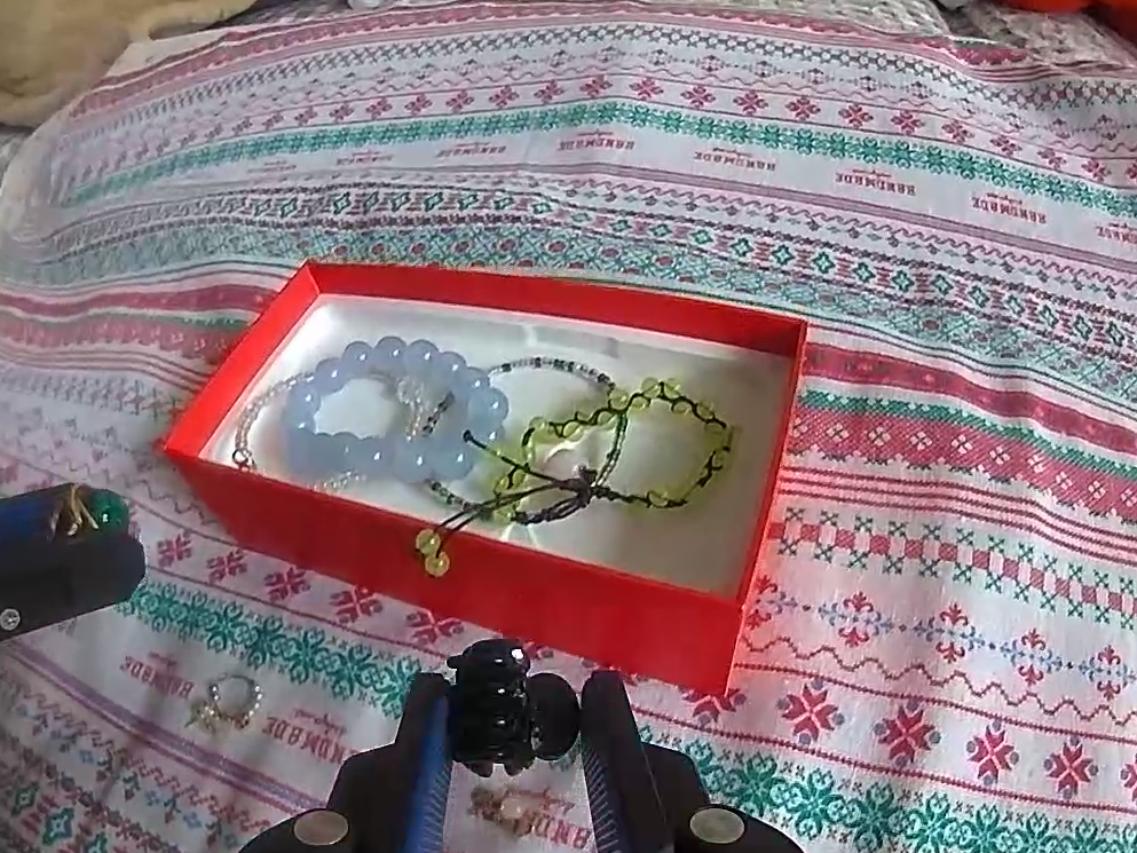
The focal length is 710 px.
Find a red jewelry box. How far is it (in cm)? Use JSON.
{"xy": [646, 626], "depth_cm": 16.7}
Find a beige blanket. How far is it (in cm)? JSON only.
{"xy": [23, 6], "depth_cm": 58.6}
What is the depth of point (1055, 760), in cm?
15.1
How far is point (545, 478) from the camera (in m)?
0.181
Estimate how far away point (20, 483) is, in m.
0.268
